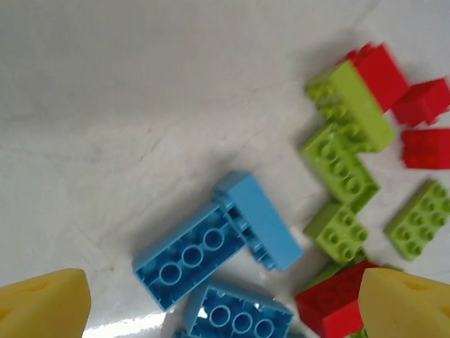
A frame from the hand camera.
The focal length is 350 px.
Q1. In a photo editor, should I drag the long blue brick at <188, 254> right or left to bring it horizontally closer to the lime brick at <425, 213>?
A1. right

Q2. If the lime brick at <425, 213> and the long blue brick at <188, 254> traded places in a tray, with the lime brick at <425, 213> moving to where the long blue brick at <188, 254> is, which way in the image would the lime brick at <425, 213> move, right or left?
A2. left

